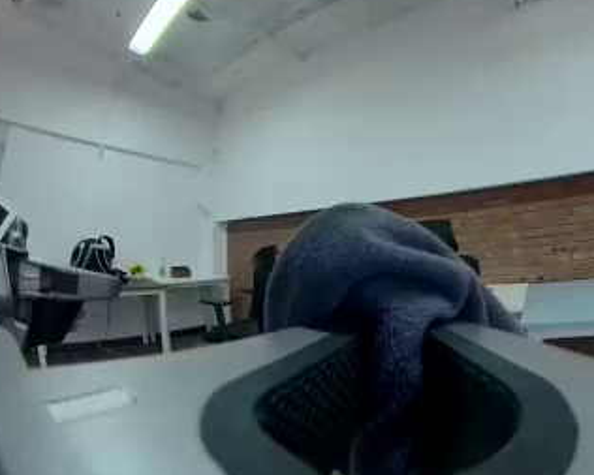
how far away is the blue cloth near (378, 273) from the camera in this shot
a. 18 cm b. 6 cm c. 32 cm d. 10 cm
d
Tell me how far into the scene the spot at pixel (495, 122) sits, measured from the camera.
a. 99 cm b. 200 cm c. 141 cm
c
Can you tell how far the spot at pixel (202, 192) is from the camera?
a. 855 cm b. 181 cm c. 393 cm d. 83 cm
c
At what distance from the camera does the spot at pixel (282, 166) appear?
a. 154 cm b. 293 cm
b
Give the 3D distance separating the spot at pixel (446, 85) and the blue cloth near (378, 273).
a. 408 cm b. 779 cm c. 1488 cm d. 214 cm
d
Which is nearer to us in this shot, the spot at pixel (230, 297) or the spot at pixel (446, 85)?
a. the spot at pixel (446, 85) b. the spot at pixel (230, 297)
a
